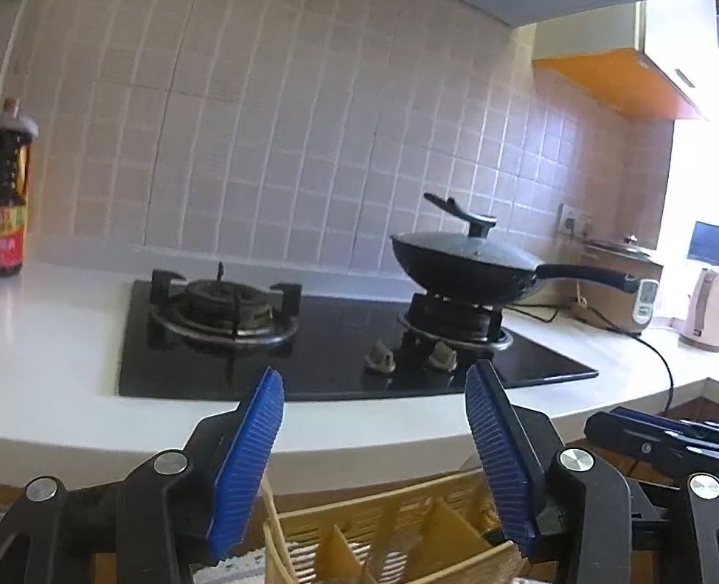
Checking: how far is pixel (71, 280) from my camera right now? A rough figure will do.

Its depth is about 0.67 metres.

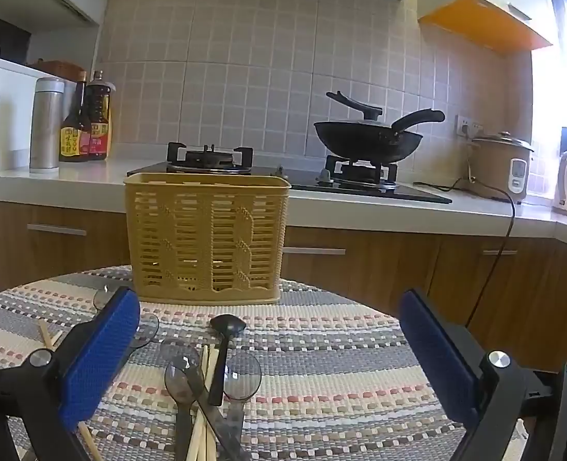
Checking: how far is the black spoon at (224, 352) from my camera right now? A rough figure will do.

Its depth is about 0.29 metres.

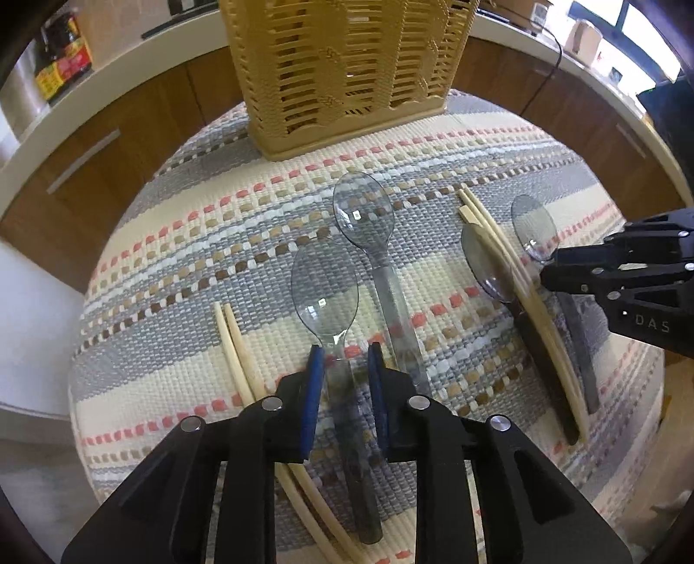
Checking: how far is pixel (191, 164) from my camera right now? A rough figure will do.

Its depth is about 0.18 metres.

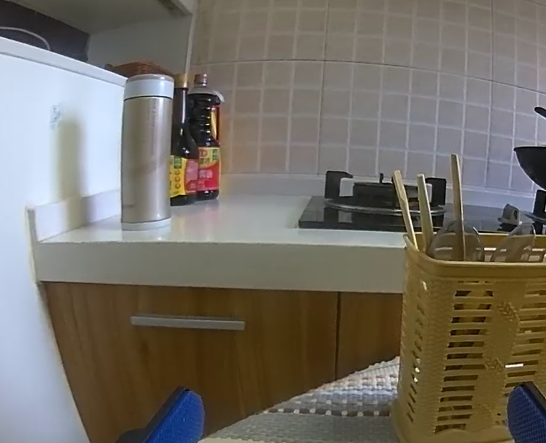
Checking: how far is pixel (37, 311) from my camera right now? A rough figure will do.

Its depth is about 0.43 metres.

